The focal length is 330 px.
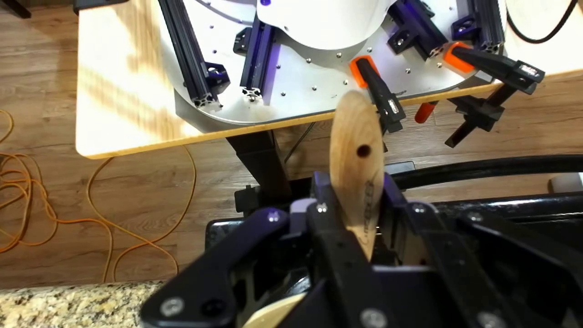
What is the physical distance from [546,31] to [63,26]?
75.65 inches

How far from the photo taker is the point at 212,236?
35.8cm

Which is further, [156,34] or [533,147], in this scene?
[533,147]

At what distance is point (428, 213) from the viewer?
0.405 ft

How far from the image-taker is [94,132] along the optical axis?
1.417 feet

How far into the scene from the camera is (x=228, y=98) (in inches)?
16.66

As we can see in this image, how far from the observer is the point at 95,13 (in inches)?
19.08

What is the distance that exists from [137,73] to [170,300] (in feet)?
1.451

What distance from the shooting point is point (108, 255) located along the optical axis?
1269 millimetres

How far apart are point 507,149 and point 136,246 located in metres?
1.476

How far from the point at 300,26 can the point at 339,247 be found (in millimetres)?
369

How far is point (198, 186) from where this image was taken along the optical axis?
52.16 inches

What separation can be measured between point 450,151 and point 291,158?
2.040 feet

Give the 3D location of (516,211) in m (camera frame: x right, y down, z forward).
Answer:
(0.232, 0.049, 0.348)

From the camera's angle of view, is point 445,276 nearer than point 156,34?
Yes

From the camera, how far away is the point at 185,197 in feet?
4.312

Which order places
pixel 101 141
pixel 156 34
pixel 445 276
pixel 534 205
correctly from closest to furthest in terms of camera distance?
1. pixel 445 276
2. pixel 534 205
3. pixel 101 141
4. pixel 156 34

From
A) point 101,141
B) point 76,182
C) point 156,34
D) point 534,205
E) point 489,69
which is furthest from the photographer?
point 76,182

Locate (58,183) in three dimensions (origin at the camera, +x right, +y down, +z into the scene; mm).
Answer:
(-960, 77, 1369)

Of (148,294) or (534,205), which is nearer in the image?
(534,205)

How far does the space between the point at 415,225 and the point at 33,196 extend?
166.4 centimetres

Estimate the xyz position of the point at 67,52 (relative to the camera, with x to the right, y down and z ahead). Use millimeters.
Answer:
(-1058, -524, 1563)

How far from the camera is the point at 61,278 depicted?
1258 mm
